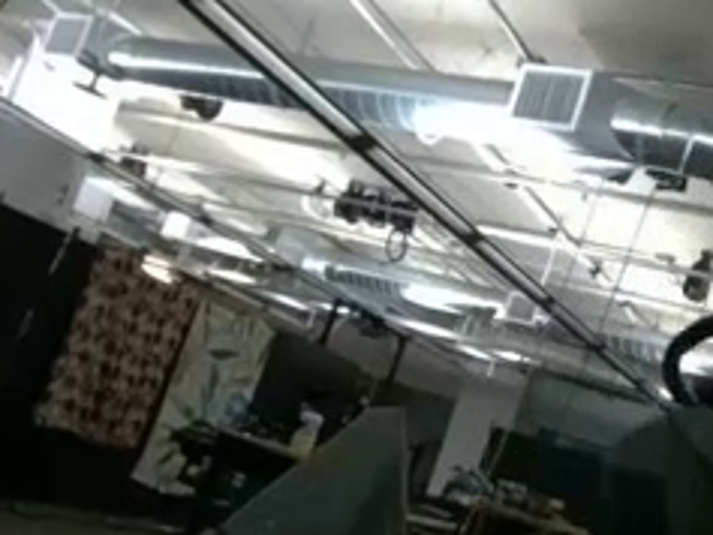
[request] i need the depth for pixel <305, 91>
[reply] 381.6 cm
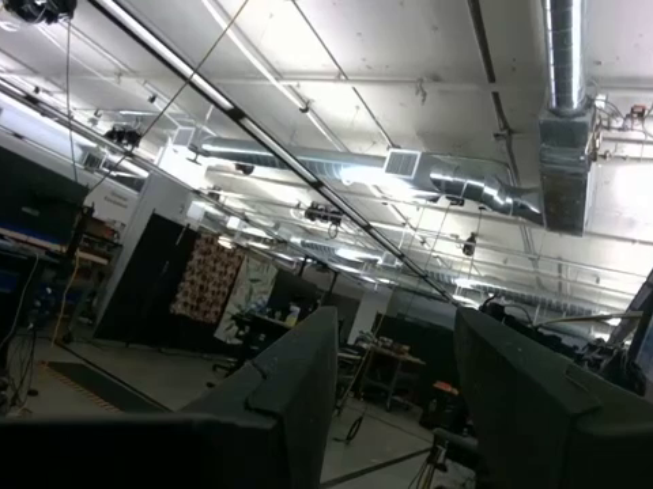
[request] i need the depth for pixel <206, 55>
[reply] 351.7 cm
